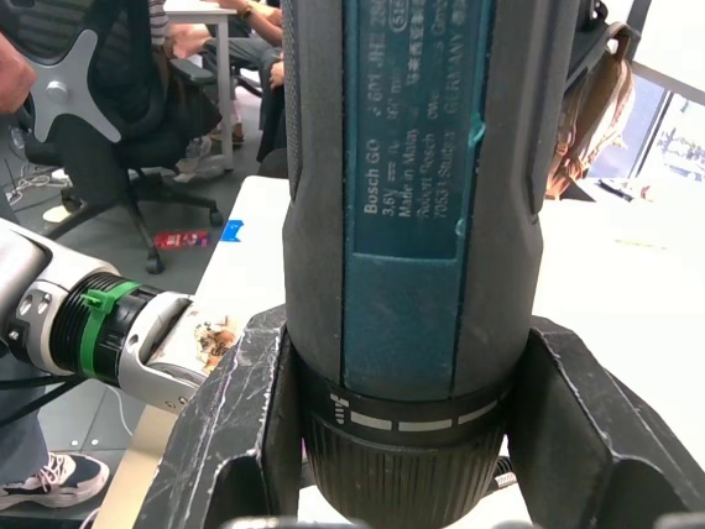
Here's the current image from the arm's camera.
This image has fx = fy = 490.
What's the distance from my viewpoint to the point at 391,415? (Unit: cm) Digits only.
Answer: 6.9
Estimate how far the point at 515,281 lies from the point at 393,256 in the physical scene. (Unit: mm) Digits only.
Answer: 17
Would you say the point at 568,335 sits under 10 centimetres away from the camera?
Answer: Yes.
